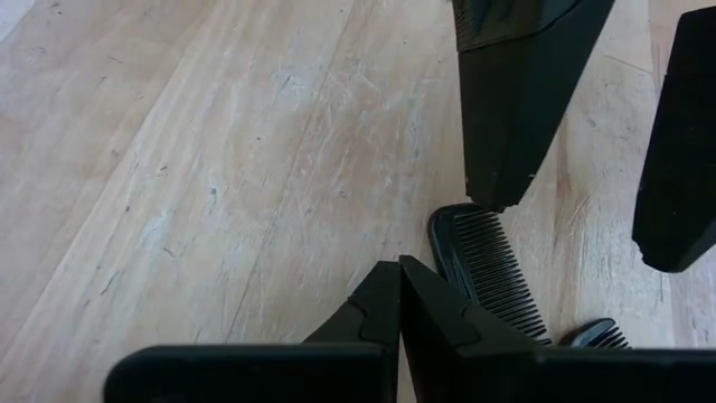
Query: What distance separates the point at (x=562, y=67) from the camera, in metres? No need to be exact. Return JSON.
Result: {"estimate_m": 0.06}
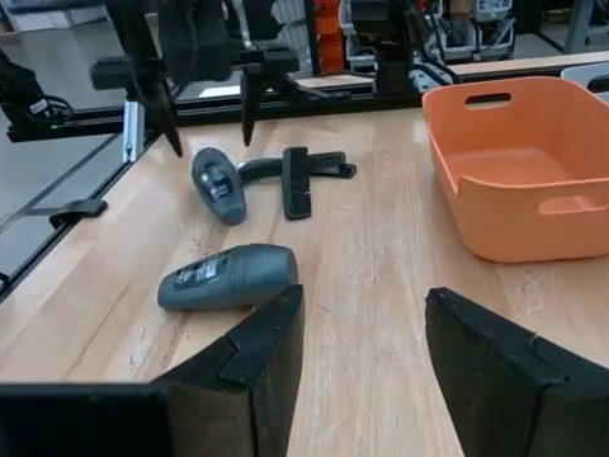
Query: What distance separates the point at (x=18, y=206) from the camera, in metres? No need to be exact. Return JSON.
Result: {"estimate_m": 2.15}
